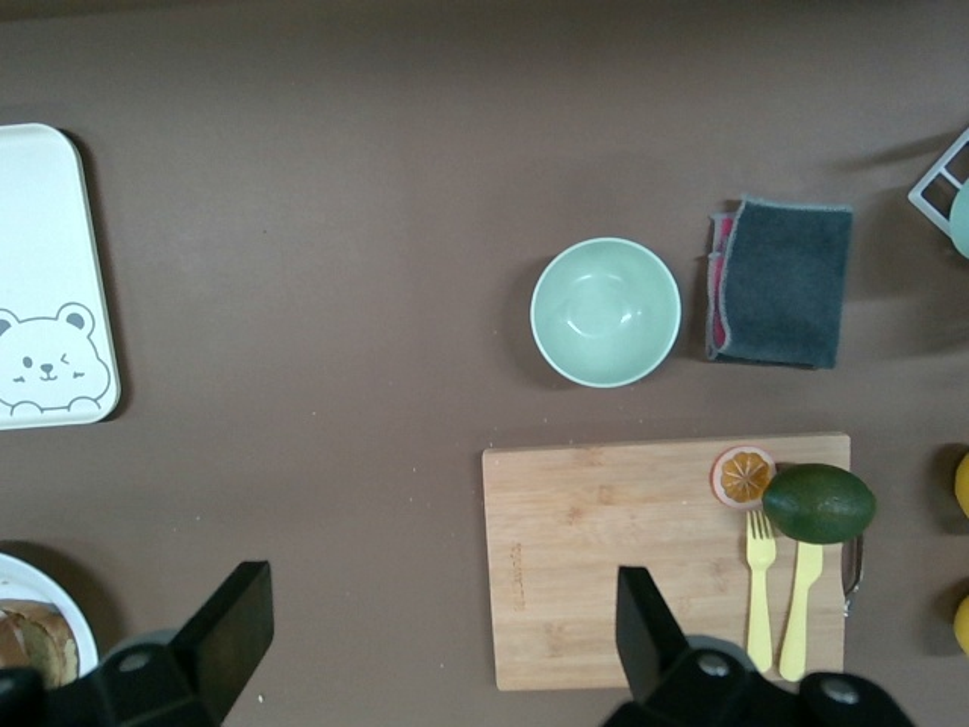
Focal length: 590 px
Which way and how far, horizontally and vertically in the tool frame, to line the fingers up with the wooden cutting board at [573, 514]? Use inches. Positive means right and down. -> 3.6, 4.6
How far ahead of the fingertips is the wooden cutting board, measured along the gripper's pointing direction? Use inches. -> 14.1
